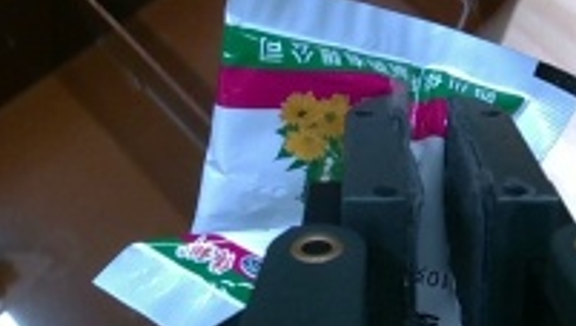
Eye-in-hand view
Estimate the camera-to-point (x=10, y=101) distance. 0.255m
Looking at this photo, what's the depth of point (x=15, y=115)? 0.253m
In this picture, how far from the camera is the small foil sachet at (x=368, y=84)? 0.105m
